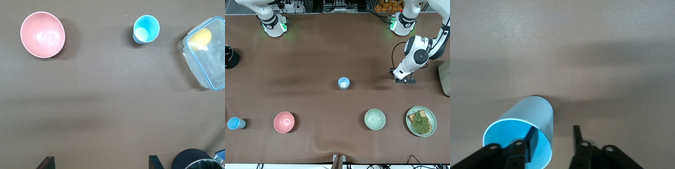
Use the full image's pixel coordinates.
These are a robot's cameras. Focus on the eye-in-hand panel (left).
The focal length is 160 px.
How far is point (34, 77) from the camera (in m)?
0.548
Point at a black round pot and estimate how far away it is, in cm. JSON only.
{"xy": [194, 162], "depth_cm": 52.8}
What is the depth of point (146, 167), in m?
0.613
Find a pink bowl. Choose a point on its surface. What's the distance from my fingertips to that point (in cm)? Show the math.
Where the fingertips would meet: pixel (102, 157), depth ~ 16.4 cm
Pink bowl: pixel (42, 34), depth ~ 51.7 cm
Ahead = object depth - fingertip depth = 51.7 - 16.4 = 35.3 cm
Right of the fingertips ~ -21.9 cm
Down from the fingertips ~ -27.1 cm
Distance = sqrt(ahead**2 + right**2 + down**2) = sqrt(35.3**2 + (-21.9)**2 + (-27.1)**2) = 49.6 cm
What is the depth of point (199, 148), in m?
0.606
